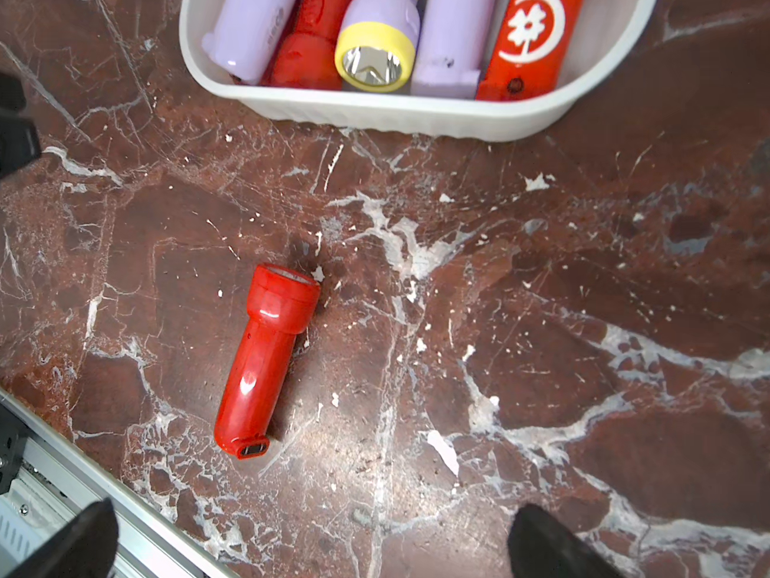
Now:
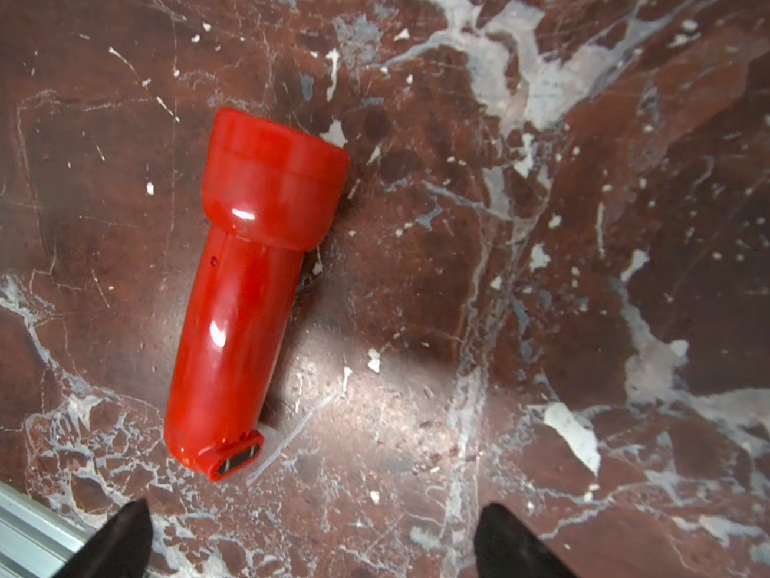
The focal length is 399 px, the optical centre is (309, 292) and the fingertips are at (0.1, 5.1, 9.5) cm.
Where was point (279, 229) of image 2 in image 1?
[284, 323]
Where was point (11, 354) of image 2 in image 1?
[126, 385]
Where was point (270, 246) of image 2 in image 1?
[279, 331]
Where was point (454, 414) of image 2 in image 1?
[378, 435]
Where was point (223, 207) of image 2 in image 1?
[255, 311]
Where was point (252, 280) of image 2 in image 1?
[269, 348]
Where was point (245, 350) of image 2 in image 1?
[261, 386]
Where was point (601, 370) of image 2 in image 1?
[456, 412]
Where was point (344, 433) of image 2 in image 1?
[317, 444]
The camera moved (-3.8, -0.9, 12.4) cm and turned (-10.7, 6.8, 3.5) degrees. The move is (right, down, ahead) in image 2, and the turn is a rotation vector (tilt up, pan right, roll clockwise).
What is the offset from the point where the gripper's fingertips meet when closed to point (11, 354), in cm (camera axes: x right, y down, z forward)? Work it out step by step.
In image 1: (126, 385)
Lens distortion: small
Without the rotation = (126, 385) rotated by (10.7, -6.8, -3.5) degrees = (76, 325)
Shift in x = 76 − 11 = 65 px
Pixels from centre = 76 − 309 = -233 px
Depth = (focal length × move right − pixels from centre × move ahead) ÷ shift = (399 × (-3.8) − (-233) × 12.4) ÷ 65 = (-1516.2 − (-2889.2)) ÷ 65 = 1373 ÷ 65 = 21.1 cm
Right of the camera ≈ -15.8 cm
Down from the camera ≈ 3.1 cm
Offset = (right, down, depth) − fingertips = (-15.8, 3.1, 21.1) − (0.1, 5.1, 9.5) = (-15.9, -2.0, 11.6) cm
Between the fingers? no
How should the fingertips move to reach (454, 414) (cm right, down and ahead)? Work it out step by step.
In image 1: (378, 435)
Lens distortion: small
Without the rotation = (378, 435) rotated by (10.7, -6.8, -3.5) degrees = (334, 351)
Shift in x = 334 − 454 = -120 px
Pixels from centre = 334 − 309 = 25 px
Depth = (focal length × move right − pixels from centre × move ahead) ÷ shift = (399 × (-3.8) − 25 × 12.4) ÷ (-120) = (-1516.2 − 310) ÷ (-120) = -1826.2 ÷ (-120) = 15.2 cm
Right of the camera ≈ 5.5 cm
Down from the camera ≈ 4.4 cm
Offset = (right, down, depth) − fingertips = (5.5, 4.4, 15.2) − (0.1, 5.1, 9.5) = (5.4, -0.7, 5.7) cm
Between the fingers? no
